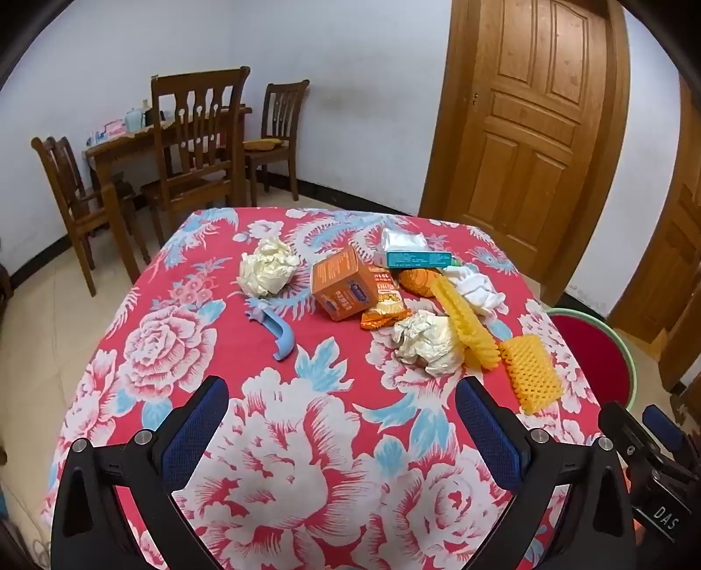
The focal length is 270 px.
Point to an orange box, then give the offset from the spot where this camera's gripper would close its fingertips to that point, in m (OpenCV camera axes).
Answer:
(344, 283), offset (0.000, -0.050, 0.109)

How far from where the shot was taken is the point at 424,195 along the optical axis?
1.446 meters

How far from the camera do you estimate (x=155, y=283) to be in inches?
11.38

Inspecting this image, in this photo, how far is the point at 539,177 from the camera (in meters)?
1.125

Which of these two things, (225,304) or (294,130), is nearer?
(225,304)

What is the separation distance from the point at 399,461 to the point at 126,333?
29.7 centimetres

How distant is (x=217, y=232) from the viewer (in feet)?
1.296

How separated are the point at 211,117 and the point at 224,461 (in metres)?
1.158

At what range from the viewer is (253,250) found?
0.361m

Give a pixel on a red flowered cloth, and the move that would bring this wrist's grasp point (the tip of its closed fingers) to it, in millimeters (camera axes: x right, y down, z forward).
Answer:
(281,474), offset (-44, 86, 26)

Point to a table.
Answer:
[117, 152]

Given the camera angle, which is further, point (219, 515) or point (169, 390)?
point (169, 390)

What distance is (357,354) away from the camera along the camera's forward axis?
0.244 m

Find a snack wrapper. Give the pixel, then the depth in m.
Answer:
[386, 307], 0.265 m

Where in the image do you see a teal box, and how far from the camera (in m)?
[416,259], 0.317 m

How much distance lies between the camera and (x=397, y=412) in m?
0.202

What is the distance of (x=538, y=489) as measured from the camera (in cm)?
4.0

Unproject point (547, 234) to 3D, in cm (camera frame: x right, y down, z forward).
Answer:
(121.5, -39.4, 125.2)

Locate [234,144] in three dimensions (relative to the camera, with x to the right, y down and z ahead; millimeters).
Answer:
(-492, -691, 991)

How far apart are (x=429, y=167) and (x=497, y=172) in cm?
43.1

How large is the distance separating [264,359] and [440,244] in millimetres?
338
